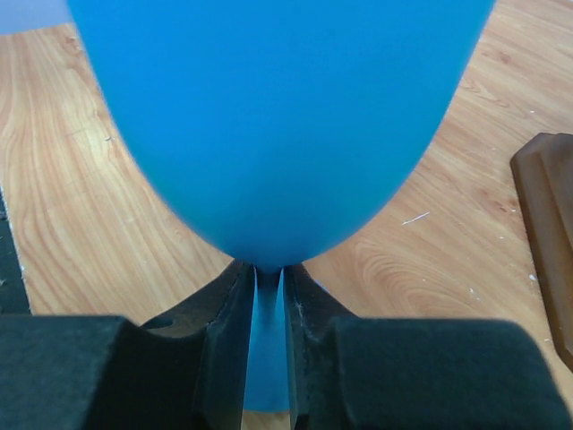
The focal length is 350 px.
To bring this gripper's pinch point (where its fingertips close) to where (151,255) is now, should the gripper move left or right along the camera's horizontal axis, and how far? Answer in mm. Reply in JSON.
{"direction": "left", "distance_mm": 68}

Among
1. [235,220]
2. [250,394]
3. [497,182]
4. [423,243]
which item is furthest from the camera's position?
[497,182]

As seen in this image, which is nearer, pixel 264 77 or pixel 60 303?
pixel 264 77

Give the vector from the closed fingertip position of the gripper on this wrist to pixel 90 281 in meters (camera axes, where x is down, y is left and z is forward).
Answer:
(0.017, 0.096, 0.034)

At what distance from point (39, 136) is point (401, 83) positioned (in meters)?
0.280

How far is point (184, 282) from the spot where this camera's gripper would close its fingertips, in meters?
0.062

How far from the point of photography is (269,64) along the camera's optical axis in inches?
2.16

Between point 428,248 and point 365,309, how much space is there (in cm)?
5.9

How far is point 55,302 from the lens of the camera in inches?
6.90

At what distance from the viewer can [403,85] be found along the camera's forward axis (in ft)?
0.199

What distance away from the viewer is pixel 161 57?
0.180 ft

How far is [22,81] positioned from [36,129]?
74mm

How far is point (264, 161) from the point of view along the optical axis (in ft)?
0.223

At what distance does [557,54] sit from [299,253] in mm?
452

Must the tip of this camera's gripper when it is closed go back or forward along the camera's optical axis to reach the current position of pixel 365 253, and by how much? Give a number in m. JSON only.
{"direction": "forward", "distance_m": 0.054}

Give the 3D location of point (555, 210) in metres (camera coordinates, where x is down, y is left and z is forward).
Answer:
(-0.002, -0.170, 0.216)

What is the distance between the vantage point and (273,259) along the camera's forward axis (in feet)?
0.321

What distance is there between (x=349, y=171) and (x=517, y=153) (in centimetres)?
25.3

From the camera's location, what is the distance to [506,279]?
0.197 m

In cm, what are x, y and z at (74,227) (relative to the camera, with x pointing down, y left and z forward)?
(0.9, 12.4, 20.5)

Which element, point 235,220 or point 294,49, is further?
point 235,220

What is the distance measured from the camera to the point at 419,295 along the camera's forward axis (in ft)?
0.618

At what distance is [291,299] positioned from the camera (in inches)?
3.65

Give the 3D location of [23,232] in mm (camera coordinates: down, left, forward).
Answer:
(12, 151, 200)

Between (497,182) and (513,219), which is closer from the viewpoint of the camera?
(513,219)

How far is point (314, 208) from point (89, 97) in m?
0.285

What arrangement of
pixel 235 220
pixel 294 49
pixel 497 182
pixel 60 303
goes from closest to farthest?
pixel 294 49, pixel 235 220, pixel 60 303, pixel 497 182
